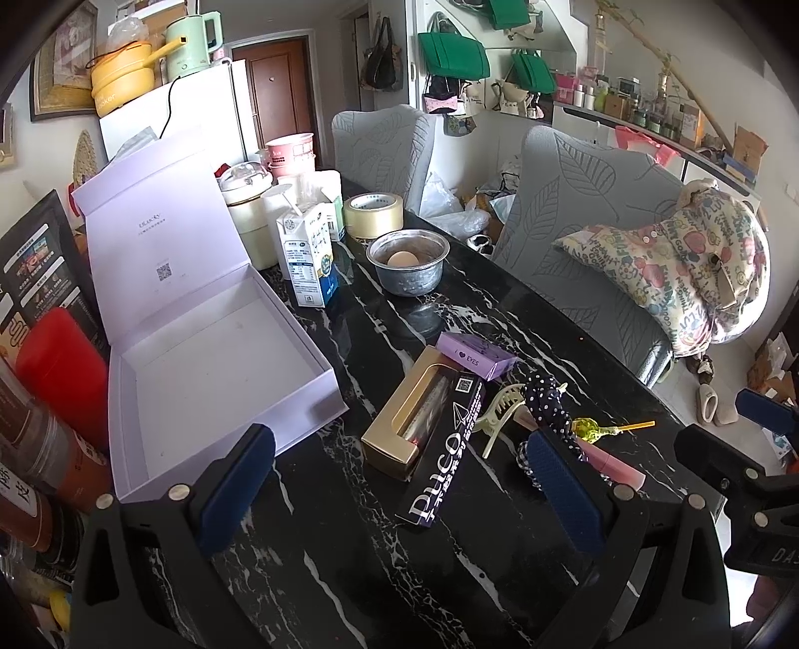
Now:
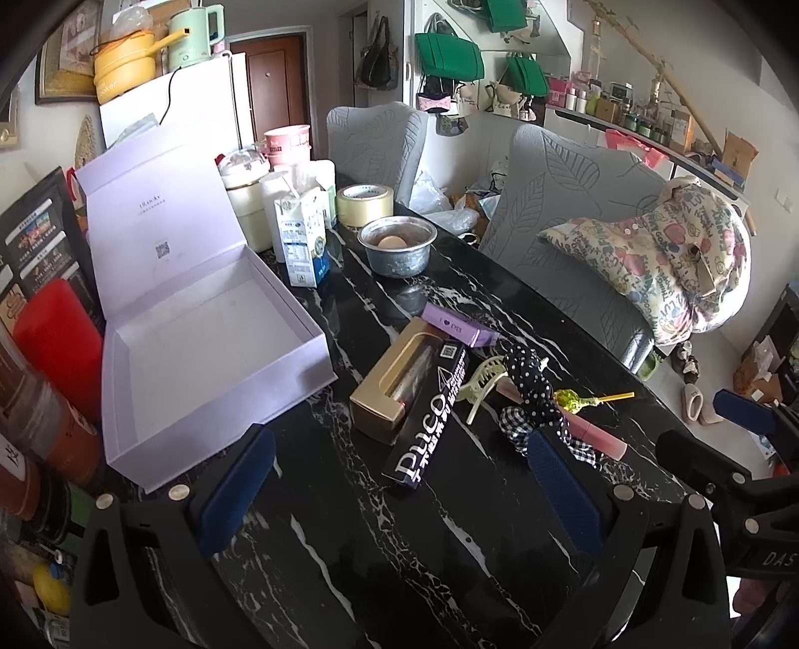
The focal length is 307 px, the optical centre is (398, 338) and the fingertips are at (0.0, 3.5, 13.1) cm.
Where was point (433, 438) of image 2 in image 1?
[448, 476]
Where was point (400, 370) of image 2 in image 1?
[413, 405]
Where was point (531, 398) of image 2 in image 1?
[549, 430]
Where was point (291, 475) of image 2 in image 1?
[302, 510]
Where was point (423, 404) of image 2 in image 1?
[438, 443]
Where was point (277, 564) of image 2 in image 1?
[291, 599]
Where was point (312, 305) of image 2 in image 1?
[321, 327]
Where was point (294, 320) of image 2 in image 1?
[301, 347]
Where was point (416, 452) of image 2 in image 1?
[430, 494]
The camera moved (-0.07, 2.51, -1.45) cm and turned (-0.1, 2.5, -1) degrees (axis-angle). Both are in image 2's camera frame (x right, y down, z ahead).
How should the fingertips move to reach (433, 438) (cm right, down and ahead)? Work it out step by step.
Same point in image 1: (448, 476)
Lens distortion: too large to triangulate
Depth by eye ≈ 21.5 cm
Right of the camera ≈ 2.6 cm
Down from the camera ≈ 7.3 cm
From the fingertips = (right, down, depth) - fingertips = (2.6, 7.3, 21.5) - (0.0, 3.5, 13.1) = (2.6, 3.8, 8.4) cm
Between the fingers? no
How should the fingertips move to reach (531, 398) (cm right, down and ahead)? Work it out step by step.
Same point in image 1: (549, 430)
Lens distortion: too large to triangulate
Depth by eye ≈ 21.8 cm
Right of the camera ≈ 10.2 cm
Down from the camera ≈ 4.6 cm
From the fingertips = (right, down, depth) - fingertips = (10.2, 4.6, 21.8) - (0.0, 3.5, 13.1) = (10.2, 1.1, 8.7) cm
Between the fingers? no
